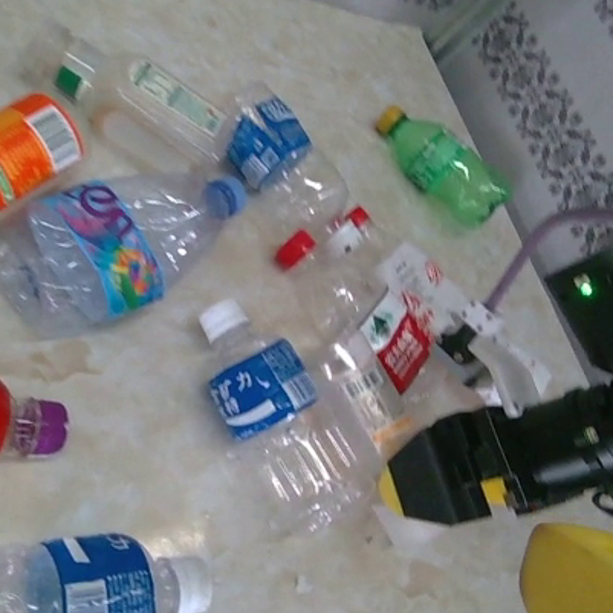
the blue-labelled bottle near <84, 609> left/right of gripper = left
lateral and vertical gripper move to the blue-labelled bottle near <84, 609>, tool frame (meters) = left 0.062 / down 0.159
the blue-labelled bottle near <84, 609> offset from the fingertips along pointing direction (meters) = 0.118
